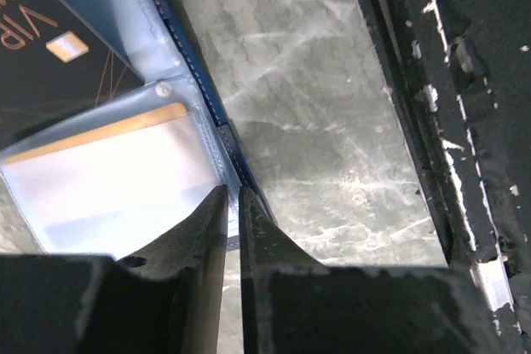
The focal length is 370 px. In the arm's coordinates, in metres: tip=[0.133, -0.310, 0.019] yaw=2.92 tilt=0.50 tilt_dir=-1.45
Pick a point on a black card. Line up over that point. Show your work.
Black card: at (60, 72)
Where the gripper would land: (238, 183)
Gap right in the picture: about -0.058 m
Gap up in the picture: about 0.048 m
Picture right, in the arm's axes = (cos(yaw), sin(yaw)) = (cos(2.92), sin(2.92)) = (-0.976, 0.220)
Picture up, in the arm's axes = (-sin(yaw), cos(yaw)) = (-0.220, -0.976)
Move = gap right * picture right + gap up * picture up = -0.058 * (-0.976, 0.220) + 0.048 * (-0.220, -0.976) = (0.046, -0.060) m
New position = tip + move = (0.133, -0.310) + (0.046, -0.060) = (0.179, -0.370) m
Distance to move = sqrt(0.046^2 + (-0.060)^2) = 0.076 m
Lined up before moving (within 0.02 m)? 0.076 >= 0.02, so no
